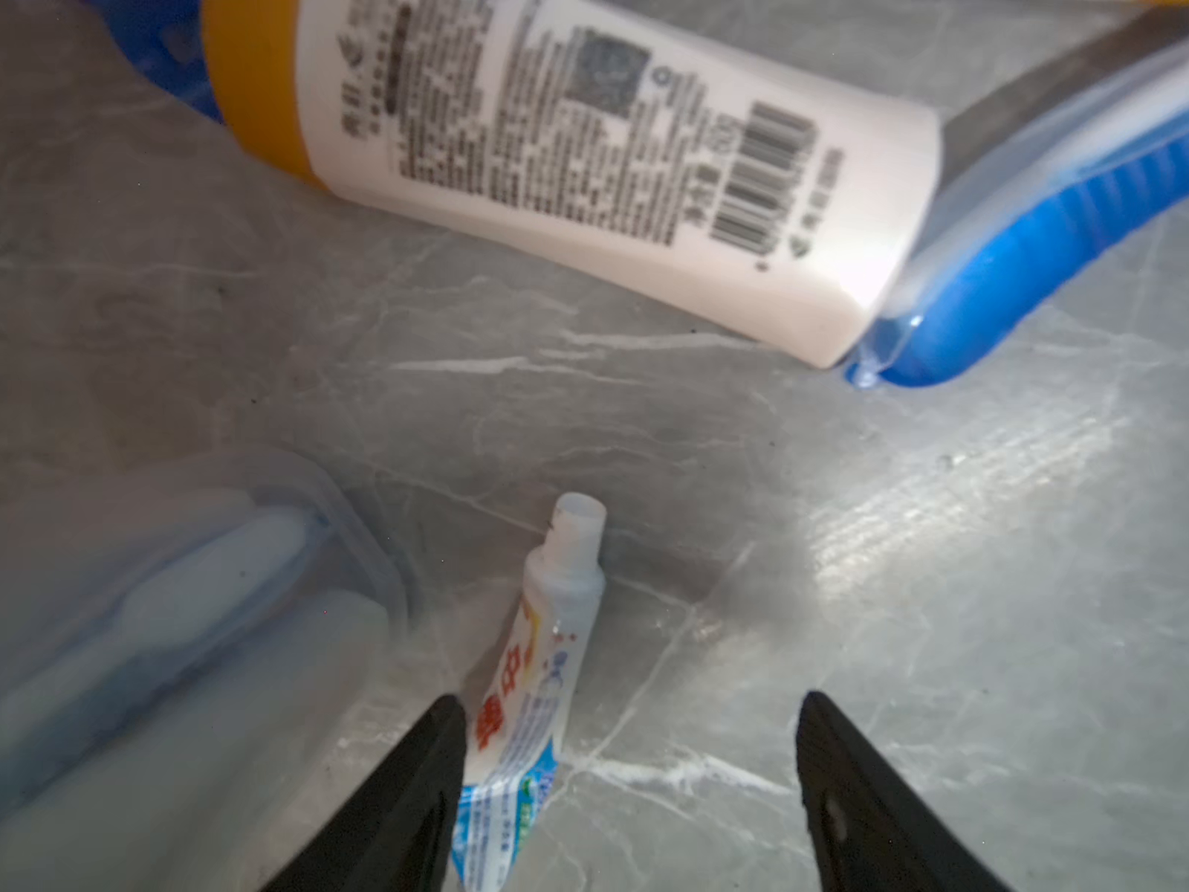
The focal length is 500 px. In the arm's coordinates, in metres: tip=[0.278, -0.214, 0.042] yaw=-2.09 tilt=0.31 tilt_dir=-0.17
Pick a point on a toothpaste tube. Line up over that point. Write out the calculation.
Toothpaste tube: at (518, 729)
Spot straight below the gripper: (645, 638)
Error right in the picture ≈ -0.027 m
Error up in the picture ≈ -0.012 m
Picture right, in the arm's axes = (cos(yaw), sin(yaw)) = (cos(-2.09), sin(-2.09)) = (-0.496, -0.868)
Picture up, in the arm's axes = (-sin(yaw), cos(yaw)) = (0.868, -0.496)
Move = error right * picture right + error up * picture up = -0.027 * (-0.496, -0.868) + (-0.012) * (0.868, -0.496) = (0.003, 0.029) m
New position = tip + move = (0.278, -0.214) + (0.003, 0.029) = (0.281, -0.185) m
Distance to move = sqrt(0.003^2 + 0.029^2) = 0.029 m
Lined up before moving (within 0.02 m)? 0.029 >= 0.02, so no
